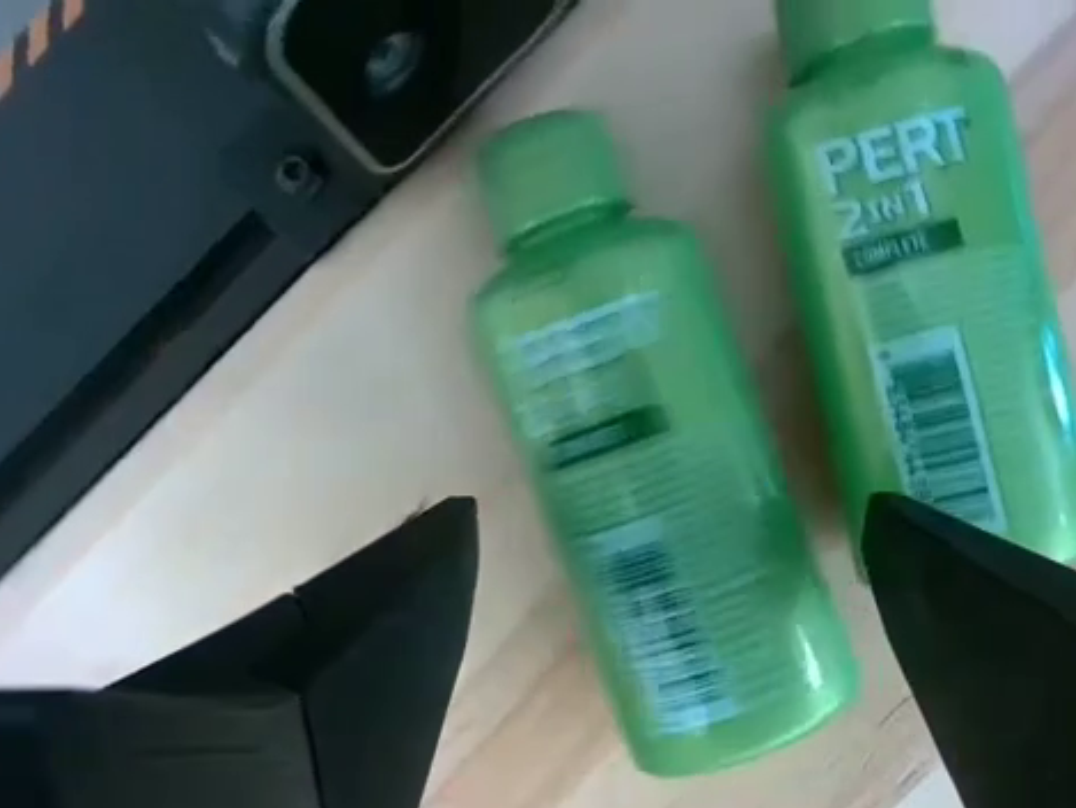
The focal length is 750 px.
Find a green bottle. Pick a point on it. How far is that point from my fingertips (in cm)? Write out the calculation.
Where the fingertips would meet: at (689, 535), depth ≈ 10.9 cm
Green bottle: at (721, 643), depth ≈ 10.3 cm
Ahead = object depth − fingertip depth = 10.3 − 10.9 = -0.6 cm
Right of the fingertips ≈ 0.4 cm
Down from the fingertips ≈ 1.4 cm
Distance = √(ahead² + right² + down²) = √((-0.6)² + 0.4² + 1.4²) = 1.6 cm
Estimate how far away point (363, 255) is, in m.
0.12
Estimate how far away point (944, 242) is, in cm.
10.3
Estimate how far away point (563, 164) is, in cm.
10.9
